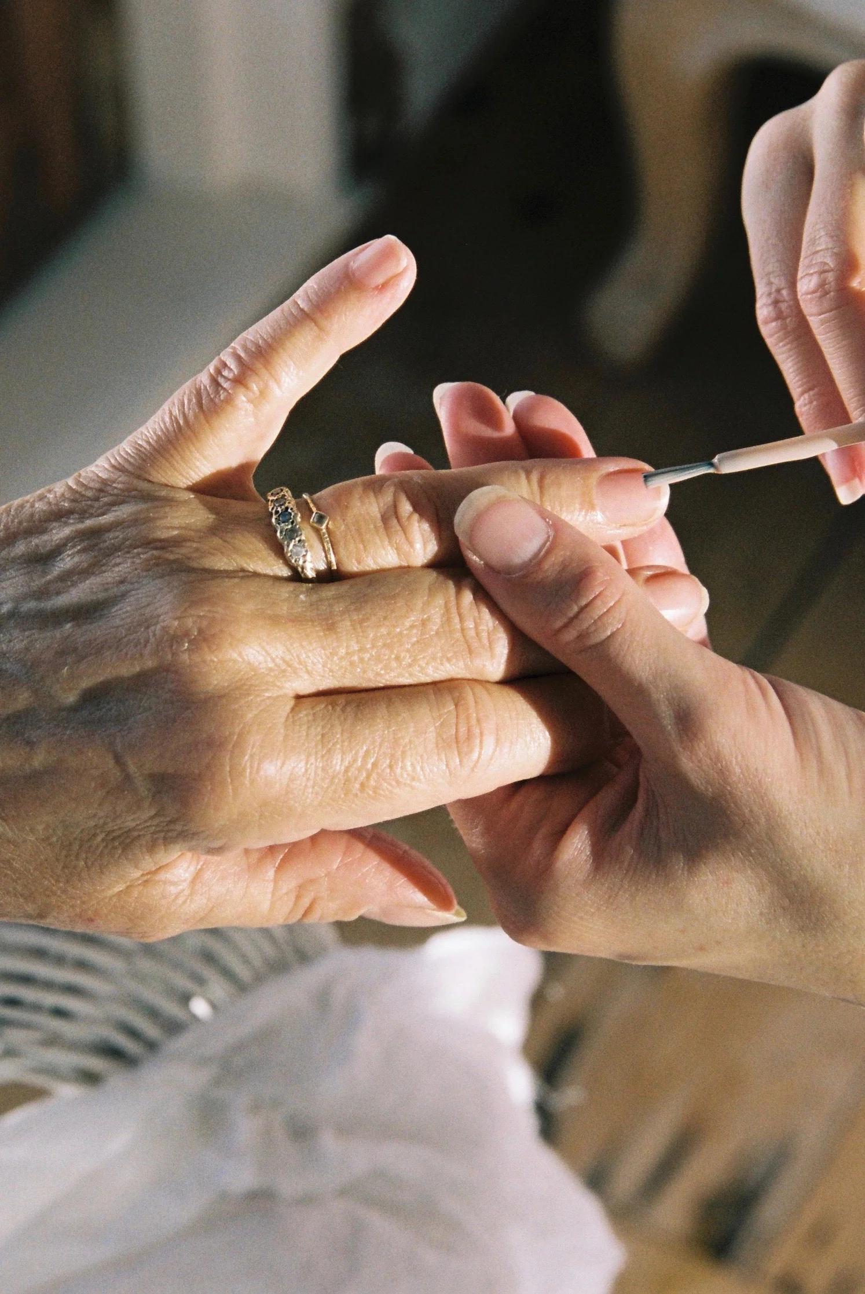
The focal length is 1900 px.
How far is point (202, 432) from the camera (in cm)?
36.1
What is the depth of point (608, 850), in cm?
34.4
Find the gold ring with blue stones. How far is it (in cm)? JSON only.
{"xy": [296, 533], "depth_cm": 35.1}
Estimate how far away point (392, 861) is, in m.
0.369
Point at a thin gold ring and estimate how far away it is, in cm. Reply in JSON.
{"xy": [323, 533], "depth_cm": 35.3}
